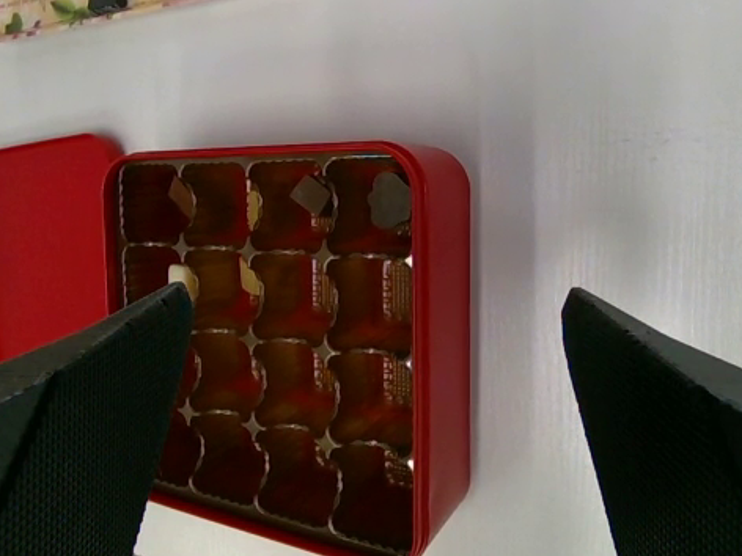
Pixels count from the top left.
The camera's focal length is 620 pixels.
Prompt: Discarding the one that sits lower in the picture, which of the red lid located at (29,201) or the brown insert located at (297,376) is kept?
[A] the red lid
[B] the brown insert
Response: A

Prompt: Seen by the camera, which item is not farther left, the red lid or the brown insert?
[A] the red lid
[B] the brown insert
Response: B

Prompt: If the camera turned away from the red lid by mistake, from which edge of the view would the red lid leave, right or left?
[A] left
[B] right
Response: A

